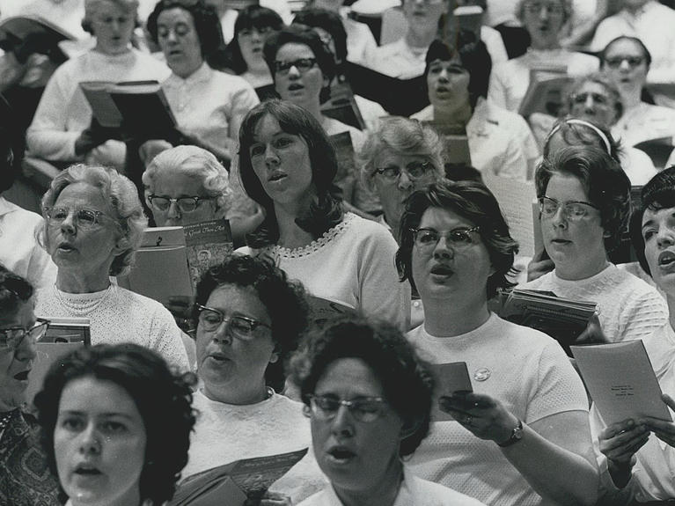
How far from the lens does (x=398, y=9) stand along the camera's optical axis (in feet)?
43.1

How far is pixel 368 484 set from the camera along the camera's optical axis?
4.88 meters

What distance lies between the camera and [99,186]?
7205 millimetres

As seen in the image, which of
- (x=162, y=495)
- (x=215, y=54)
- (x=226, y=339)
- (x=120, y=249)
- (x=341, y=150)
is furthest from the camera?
(x=215, y=54)

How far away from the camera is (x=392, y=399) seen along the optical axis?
493 centimetres

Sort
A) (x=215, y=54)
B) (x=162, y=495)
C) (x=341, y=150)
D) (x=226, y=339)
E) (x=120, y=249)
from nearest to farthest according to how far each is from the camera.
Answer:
(x=162, y=495)
(x=226, y=339)
(x=120, y=249)
(x=341, y=150)
(x=215, y=54)

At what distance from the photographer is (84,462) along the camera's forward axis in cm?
473

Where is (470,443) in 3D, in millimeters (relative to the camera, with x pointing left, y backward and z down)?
(-289, -5814, 413)

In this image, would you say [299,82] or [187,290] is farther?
[299,82]

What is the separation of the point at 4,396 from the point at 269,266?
82 centimetres

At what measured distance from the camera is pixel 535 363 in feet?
19.2

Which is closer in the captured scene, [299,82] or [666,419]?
[666,419]

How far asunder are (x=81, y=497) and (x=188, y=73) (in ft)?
20.8

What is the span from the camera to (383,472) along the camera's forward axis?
4.92 metres

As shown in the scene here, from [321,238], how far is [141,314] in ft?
2.06

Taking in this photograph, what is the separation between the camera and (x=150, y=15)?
443 inches

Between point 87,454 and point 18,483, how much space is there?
2.64 feet

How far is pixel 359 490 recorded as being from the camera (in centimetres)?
493

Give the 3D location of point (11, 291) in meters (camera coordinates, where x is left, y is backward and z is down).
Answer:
(0.70, -5.76, 0.08)

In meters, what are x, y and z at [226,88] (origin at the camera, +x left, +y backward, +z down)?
(0.45, -10.79, -0.66)

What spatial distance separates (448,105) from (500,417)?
518 cm

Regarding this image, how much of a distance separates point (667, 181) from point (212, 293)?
1.16 m

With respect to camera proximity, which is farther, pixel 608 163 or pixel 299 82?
pixel 299 82
